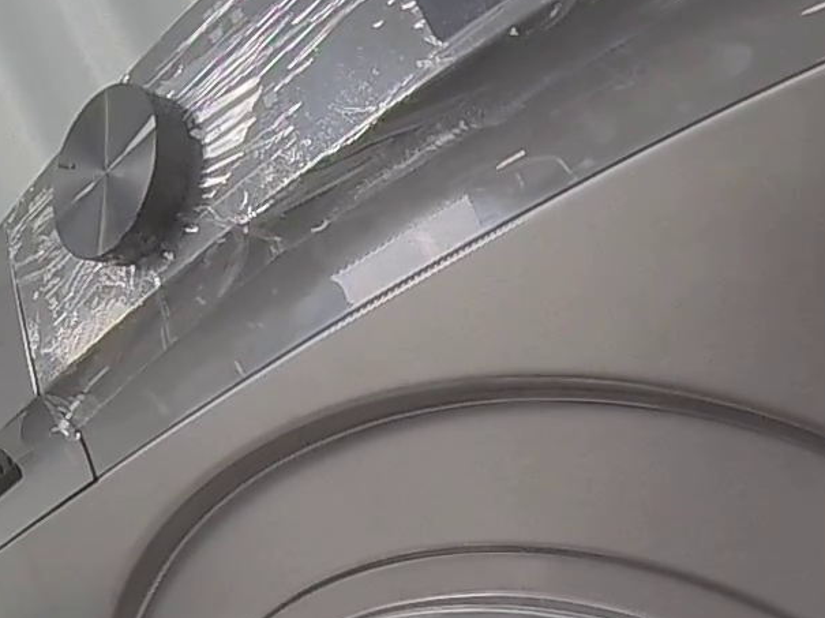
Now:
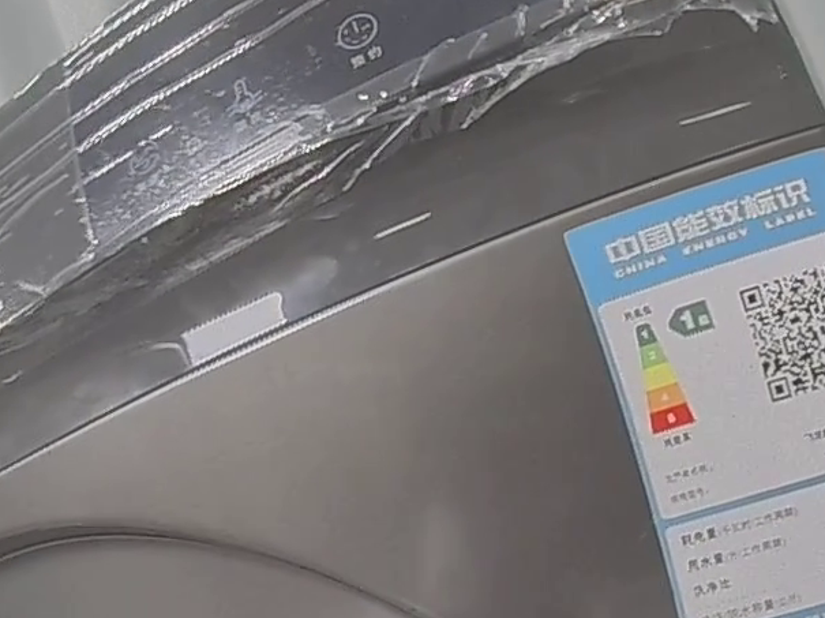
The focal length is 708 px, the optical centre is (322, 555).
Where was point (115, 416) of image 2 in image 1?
[472, 250]
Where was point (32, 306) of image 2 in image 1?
[358, 130]
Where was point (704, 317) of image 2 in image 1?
out of view
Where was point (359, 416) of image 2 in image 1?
[796, 219]
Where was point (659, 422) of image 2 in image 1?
out of view
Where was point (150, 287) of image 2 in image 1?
[514, 92]
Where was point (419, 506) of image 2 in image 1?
out of view
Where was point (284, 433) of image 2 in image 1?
[703, 245]
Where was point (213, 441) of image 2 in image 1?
[609, 264]
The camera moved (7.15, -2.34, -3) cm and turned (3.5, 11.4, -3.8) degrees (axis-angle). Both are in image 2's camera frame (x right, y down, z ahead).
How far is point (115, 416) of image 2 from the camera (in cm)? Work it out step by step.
Match in image 1: (472, 250)
Lens distortion: too large to triangulate
Depth by eye ≈ 21.0 cm
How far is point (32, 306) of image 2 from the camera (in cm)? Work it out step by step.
Match in image 1: (358, 130)
Lens distortion: too large to triangulate
Depth by eye ≈ 20.3 cm
